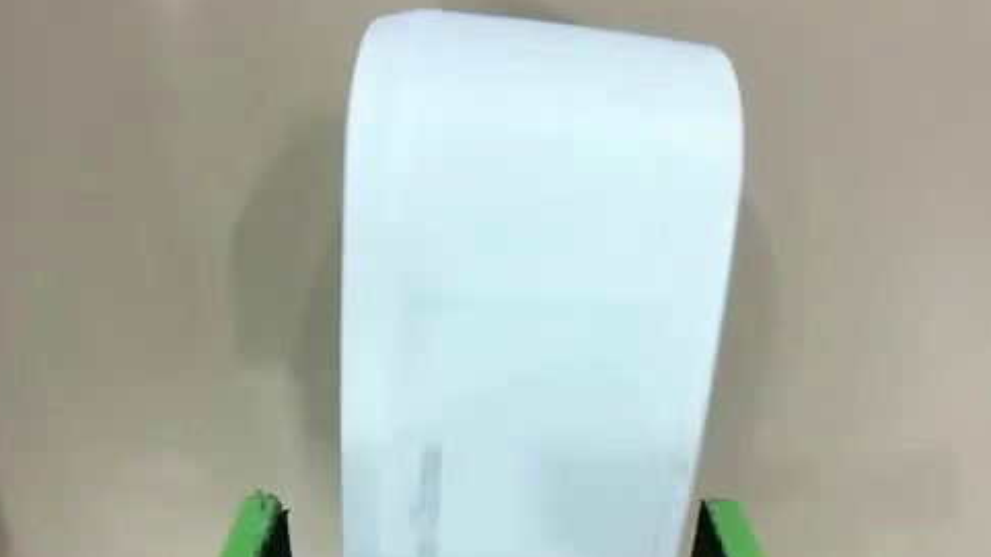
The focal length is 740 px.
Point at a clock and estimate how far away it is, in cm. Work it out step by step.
Location: (527, 373)
Edges: (340, 391), (708, 403)
Size in pixels = √((708 - 340)² + (403 - 391)²) = 368 px
Actual size ≈ 4.4 cm
Depth = focal length × actual size / size in pixels = 740 × 4.4 / 368 = 8.8 cm
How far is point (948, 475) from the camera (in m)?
0.17
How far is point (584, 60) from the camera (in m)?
0.08
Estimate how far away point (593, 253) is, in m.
0.08
